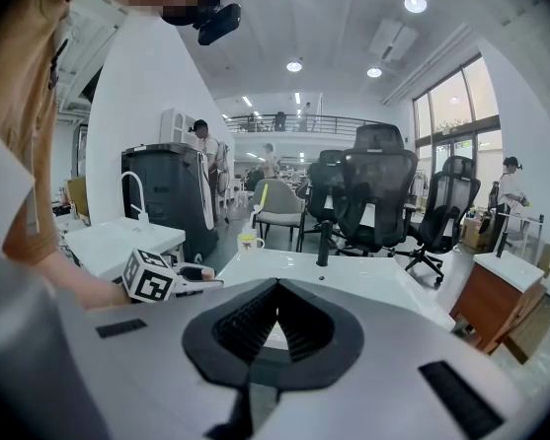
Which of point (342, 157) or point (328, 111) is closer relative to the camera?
point (342, 157)

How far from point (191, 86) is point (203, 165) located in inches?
95.42

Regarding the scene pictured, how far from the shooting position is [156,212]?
0.94 metres

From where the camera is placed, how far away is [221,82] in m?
4.28

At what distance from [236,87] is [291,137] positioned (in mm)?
3033

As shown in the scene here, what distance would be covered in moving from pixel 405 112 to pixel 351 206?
5.51 metres

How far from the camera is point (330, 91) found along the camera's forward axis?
161.07 inches

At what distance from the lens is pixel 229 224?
252.6 cm

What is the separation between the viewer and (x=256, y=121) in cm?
495.7

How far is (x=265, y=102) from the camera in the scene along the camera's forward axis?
186.61 inches

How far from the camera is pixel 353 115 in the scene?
4342 millimetres

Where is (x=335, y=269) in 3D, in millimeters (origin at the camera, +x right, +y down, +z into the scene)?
(228, 193, 534)

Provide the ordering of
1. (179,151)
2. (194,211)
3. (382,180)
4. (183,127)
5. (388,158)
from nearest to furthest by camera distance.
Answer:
1. (388,158)
2. (382,180)
3. (179,151)
4. (194,211)
5. (183,127)

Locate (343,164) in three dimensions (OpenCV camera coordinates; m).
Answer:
(0.504, -0.409, 0.994)

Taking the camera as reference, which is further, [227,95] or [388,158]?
[227,95]

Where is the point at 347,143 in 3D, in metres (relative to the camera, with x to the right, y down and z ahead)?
(2.601, -2.745, 4.643)

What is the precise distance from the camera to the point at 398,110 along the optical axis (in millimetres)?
3497

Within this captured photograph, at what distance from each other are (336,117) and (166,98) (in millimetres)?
5187

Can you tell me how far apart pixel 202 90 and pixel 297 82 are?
3.68 metres

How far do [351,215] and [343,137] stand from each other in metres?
4.95

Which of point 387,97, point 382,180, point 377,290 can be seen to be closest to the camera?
point 377,290

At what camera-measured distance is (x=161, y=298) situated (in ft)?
0.68

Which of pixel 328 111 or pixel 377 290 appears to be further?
pixel 328 111
